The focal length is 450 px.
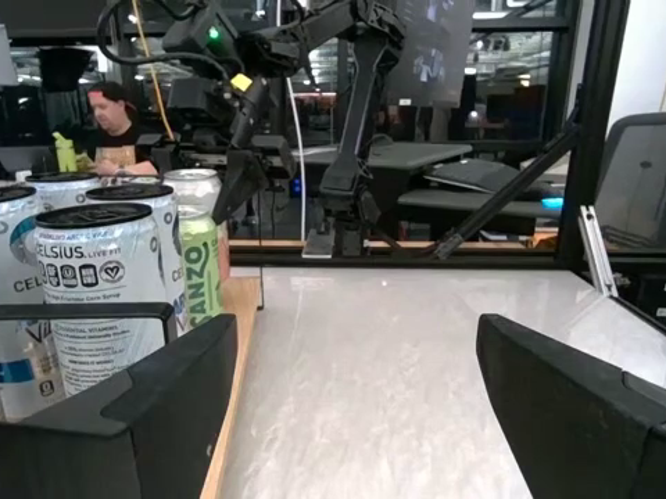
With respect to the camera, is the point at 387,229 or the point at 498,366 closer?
the point at 498,366

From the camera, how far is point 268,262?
767mm

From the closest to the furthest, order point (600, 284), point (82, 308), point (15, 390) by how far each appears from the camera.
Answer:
point (82, 308), point (15, 390), point (600, 284)

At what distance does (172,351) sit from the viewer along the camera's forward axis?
0.267 feet

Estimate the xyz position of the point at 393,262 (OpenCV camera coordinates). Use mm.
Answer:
(100, 22, 759)

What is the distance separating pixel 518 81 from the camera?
3.52 metres

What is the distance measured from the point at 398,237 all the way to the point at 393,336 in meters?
0.53

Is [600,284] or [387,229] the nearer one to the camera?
[600,284]

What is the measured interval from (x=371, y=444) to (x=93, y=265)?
0.25 m

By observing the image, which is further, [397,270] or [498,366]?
[397,270]

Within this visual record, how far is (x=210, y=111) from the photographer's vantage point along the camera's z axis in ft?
1.50

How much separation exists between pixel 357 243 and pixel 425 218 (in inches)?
13.17

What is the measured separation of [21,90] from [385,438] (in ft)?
11.63

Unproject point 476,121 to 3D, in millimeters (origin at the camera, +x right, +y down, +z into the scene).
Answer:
(1147, -1031, 3661)

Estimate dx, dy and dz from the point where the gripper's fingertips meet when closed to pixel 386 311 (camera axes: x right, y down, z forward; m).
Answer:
(0.064, 0.061, 0.483)

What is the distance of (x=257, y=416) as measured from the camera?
0.38m

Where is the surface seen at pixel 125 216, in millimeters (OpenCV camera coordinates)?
(-101, -16, 212)

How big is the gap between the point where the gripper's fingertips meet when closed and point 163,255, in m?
0.16

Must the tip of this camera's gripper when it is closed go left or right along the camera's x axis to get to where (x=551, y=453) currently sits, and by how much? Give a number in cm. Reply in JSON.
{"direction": "right", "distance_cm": 3.3}

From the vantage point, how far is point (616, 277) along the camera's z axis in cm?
76.5

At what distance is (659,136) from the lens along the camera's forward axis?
120.1cm

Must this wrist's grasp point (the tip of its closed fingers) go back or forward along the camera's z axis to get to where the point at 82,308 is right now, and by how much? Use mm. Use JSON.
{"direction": "forward", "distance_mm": 82}

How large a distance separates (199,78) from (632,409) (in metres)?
0.47

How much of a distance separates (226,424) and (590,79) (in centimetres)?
68.0

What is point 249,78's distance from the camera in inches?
20.78

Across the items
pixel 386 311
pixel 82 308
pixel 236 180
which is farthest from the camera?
pixel 386 311

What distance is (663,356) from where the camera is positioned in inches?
19.47
